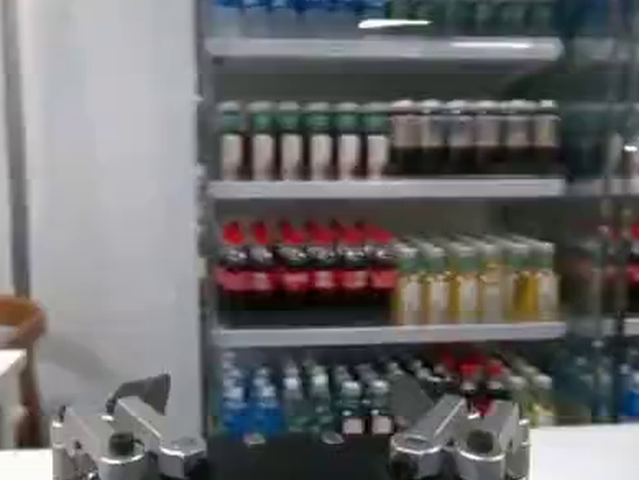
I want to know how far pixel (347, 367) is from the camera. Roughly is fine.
About 150cm.
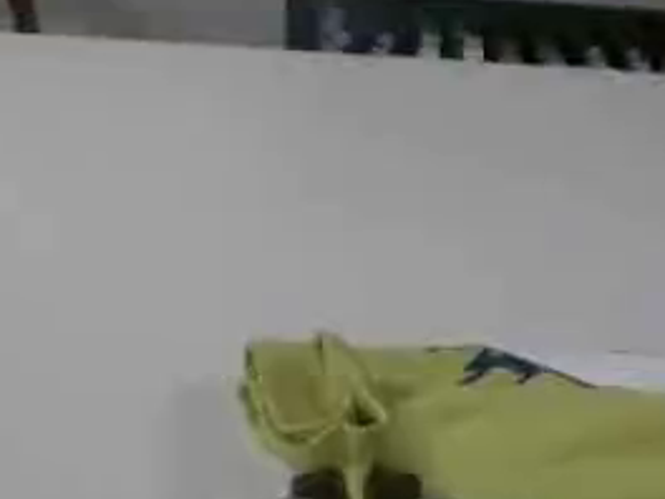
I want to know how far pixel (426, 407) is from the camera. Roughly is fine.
About 24cm.
